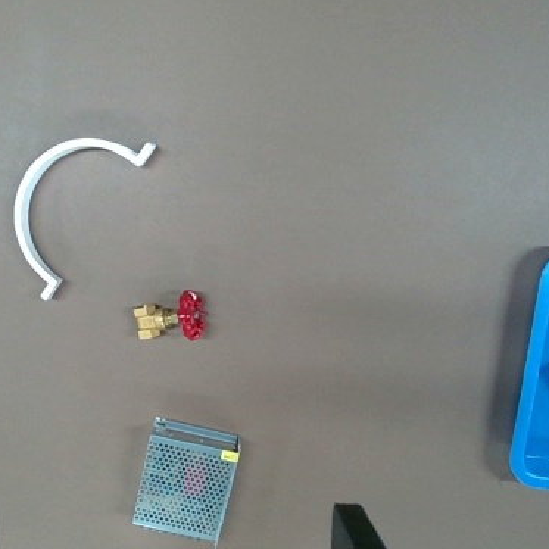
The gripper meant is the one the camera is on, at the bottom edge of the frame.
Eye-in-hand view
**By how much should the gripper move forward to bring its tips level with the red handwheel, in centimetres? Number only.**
42.5

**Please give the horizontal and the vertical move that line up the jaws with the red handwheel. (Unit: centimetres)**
right by 0.2, then up by 3.1

